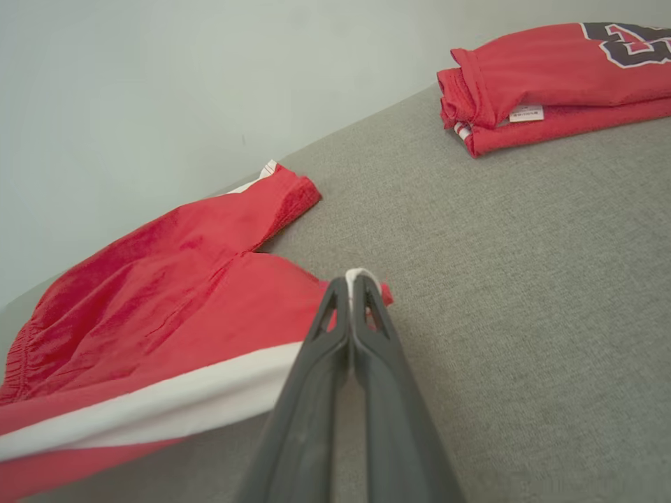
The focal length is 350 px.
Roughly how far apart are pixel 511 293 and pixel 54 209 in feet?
2.70

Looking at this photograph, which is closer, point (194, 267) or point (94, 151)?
point (194, 267)

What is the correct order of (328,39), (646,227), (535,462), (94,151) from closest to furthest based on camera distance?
(535,462), (646,227), (328,39), (94,151)

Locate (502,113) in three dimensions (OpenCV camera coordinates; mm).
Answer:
(132, -110, 263)

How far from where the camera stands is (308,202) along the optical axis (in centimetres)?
32.1

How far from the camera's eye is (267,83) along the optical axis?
1.864 feet

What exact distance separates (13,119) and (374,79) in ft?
1.96

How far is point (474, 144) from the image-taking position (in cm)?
26.3

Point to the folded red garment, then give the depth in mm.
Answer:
(544,70), 269 mm

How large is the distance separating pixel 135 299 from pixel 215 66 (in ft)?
1.35

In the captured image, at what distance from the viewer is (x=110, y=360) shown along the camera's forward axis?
264mm

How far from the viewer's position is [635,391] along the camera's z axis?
0.14 metres

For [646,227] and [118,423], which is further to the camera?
[646,227]

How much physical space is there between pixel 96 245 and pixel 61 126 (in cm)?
25.3

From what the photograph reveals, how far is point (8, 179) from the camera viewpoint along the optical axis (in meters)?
0.65

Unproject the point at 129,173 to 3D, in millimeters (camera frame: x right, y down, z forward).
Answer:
(-377, -143, 653)

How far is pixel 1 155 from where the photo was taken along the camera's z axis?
0.62 m

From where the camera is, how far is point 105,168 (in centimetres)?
64.5
